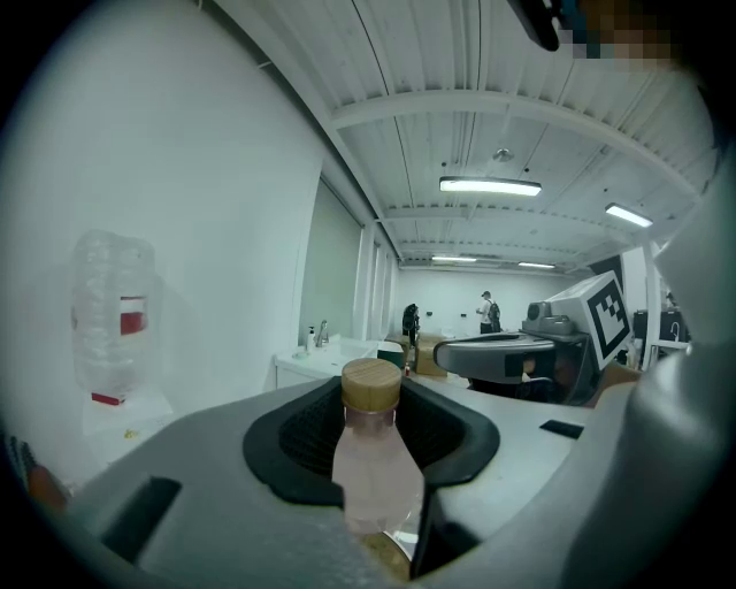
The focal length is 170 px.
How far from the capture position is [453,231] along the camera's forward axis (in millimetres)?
3458

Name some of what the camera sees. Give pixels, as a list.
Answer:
- small container [374,459]

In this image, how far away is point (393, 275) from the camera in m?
4.688

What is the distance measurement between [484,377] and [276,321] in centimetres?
121.3

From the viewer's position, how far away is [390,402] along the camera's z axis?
3.11 inches

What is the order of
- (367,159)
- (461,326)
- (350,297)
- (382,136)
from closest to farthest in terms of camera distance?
1. (382,136)
2. (367,159)
3. (350,297)
4. (461,326)

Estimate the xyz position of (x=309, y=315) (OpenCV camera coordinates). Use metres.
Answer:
(-0.566, 0.240, 1.646)

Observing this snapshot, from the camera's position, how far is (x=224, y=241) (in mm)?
712

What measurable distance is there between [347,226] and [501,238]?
3491mm

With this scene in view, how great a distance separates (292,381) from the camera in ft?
3.342

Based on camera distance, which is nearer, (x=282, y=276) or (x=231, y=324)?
(x=231, y=324)

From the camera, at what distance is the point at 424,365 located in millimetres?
2889

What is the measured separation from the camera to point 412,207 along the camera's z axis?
2761mm

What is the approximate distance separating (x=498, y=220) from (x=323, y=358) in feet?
11.801

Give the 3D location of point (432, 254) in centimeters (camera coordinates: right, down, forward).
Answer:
(176.8, -99.2, 447.0)

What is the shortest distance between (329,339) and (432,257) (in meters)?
3.778

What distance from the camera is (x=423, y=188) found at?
2211mm

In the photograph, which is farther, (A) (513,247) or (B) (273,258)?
(A) (513,247)
